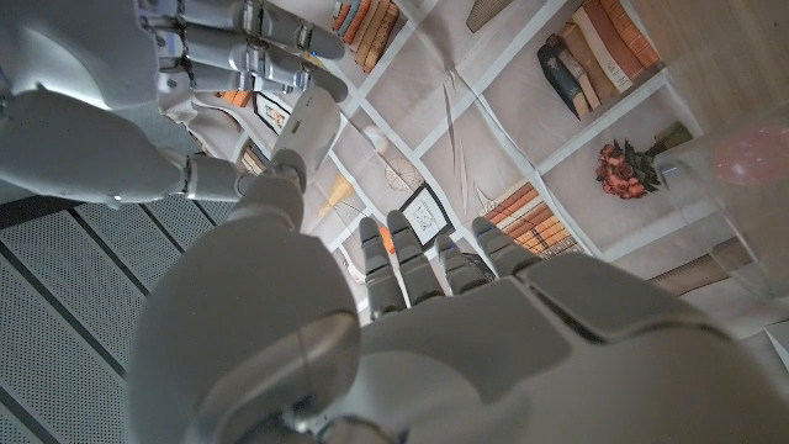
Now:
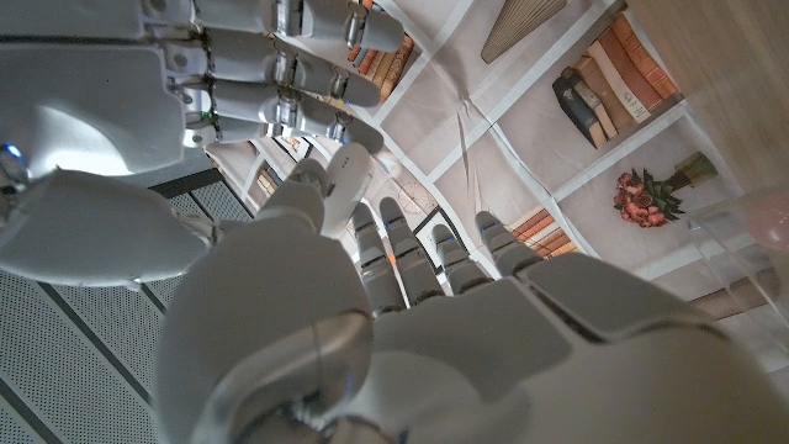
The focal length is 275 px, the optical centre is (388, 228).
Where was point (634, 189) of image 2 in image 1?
[615, 160]
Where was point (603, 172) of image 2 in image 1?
[586, 143]
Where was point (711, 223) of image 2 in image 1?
[680, 161]
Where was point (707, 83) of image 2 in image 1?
[686, 46]
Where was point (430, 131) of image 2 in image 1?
[416, 104]
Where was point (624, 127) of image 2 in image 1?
[607, 97]
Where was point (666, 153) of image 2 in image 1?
[646, 123]
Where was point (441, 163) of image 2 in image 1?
[428, 137]
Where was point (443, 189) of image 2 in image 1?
[429, 164]
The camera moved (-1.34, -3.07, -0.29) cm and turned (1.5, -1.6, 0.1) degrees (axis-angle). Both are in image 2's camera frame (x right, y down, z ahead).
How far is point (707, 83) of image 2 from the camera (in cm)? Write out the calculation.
In image 1: (686, 46)
Lens distortion: small, but non-square pixels can throw off triangulation
Depth by eye ≈ 29.9 cm
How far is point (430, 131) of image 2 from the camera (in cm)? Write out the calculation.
In image 1: (416, 104)
Lens distortion: small, but non-square pixels can throw off triangulation
Depth by eye ≈ 51.1 cm
